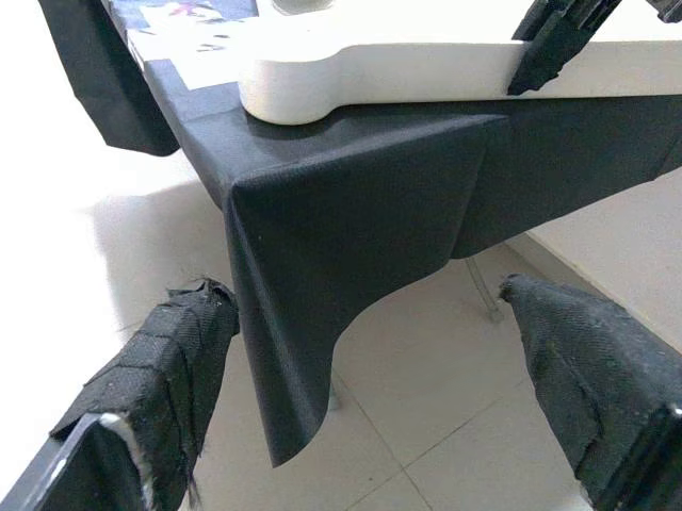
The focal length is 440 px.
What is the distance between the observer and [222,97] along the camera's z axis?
26.8 cm

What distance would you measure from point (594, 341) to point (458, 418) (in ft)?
2.790

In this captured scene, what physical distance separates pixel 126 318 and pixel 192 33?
75.2 centimetres

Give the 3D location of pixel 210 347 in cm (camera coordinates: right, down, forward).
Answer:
(-2.5, 1.8, 8.4)

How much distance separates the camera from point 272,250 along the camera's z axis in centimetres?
23.3

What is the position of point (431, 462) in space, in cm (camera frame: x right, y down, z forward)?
(16.3, 37.6, 78.2)

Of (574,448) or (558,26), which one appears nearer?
(574,448)

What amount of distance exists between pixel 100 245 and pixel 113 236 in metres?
0.039

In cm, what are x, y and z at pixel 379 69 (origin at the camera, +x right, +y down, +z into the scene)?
(2.2, -11.0, 25.1)

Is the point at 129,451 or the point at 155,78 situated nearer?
the point at 129,451

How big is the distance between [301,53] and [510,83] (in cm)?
13.8

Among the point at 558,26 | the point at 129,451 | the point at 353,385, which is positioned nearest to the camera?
the point at 129,451

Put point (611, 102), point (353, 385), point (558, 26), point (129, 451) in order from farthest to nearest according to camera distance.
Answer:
1. point (353, 385)
2. point (611, 102)
3. point (558, 26)
4. point (129, 451)

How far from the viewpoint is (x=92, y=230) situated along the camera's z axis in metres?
1.107

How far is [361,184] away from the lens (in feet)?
0.810

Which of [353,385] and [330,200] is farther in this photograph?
[353,385]

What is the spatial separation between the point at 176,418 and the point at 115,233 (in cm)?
117.9

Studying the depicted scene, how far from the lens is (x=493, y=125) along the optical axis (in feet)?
0.908

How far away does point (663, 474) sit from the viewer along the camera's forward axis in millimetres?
62

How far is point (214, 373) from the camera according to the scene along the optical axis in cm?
8.6

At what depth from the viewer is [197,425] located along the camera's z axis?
78mm

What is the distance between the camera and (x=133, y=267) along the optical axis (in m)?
1.031

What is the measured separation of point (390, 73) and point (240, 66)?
0.087 m
